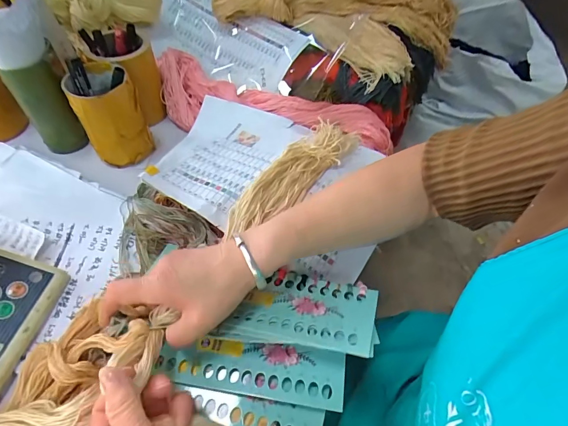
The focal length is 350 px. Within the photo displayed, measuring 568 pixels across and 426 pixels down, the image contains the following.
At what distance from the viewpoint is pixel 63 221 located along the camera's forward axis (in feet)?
1.495

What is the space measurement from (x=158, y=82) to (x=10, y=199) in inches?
10.40

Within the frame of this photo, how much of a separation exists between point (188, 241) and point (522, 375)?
1.140 ft

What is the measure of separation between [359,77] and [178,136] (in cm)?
32.6

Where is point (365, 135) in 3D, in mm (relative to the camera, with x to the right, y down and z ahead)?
(128, -122, 555)

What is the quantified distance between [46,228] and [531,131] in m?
0.530

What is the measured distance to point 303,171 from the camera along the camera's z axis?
1.476ft

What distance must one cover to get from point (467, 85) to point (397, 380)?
924 millimetres

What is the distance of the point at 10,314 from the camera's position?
35.8 centimetres

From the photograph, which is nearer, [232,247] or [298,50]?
[232,247]

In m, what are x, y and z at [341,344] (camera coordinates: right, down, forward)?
(0.053, 0.120, 0.320)

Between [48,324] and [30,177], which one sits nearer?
[48,324]

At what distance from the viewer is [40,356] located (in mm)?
332

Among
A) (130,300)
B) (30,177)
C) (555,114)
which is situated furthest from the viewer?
(30,177)

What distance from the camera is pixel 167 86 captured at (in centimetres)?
56.3

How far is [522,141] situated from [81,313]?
43.4 cm

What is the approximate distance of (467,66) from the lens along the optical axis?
100.2cm

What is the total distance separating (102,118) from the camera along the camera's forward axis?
45.5 centimetres

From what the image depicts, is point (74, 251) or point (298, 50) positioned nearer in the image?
point (74, 251)

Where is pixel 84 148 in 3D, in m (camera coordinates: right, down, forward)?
(-0.308, -0.100, 0.541)

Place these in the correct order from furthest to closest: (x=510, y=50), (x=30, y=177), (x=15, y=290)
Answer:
(x=510, y=50) > (x=30, y=177) > (x=15, y=290)

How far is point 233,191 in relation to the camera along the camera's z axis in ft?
1.398

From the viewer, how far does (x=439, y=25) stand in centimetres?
68.6
